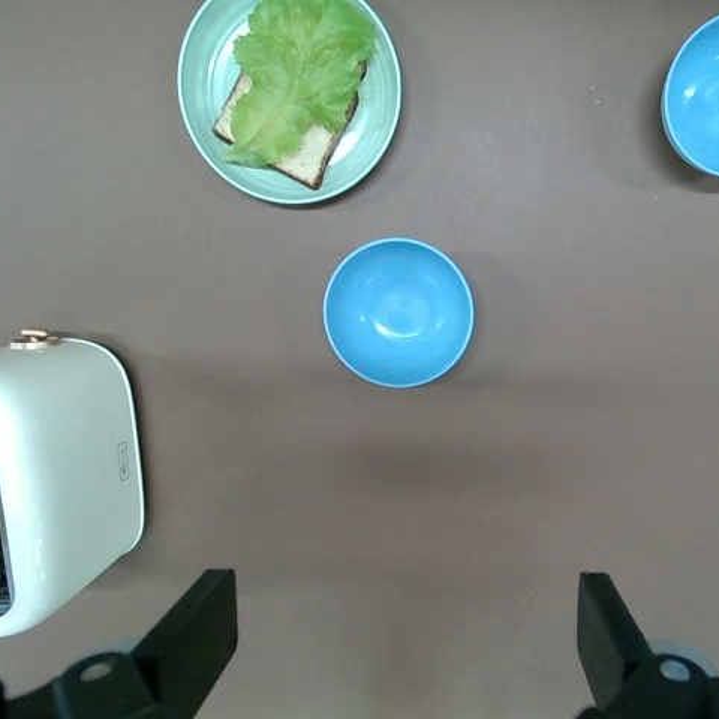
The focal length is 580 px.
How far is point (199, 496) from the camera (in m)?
0.613
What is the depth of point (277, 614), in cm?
63.7
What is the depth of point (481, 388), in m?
0.585
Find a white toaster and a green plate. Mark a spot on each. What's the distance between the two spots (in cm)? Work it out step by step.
White toaster: at (54, 508), depth ≈ 46.6 cm
Green plate: at (207, 63), depth ≈ 52.3 cm
Difference across the image ≈ 40.3 cm
Depth difference = 52.3 − 46.6 = 5.7 cm
Total distance = √(difference across the image² + depth difference²) = √(40.3² + 5.7²) = 40.7 cm
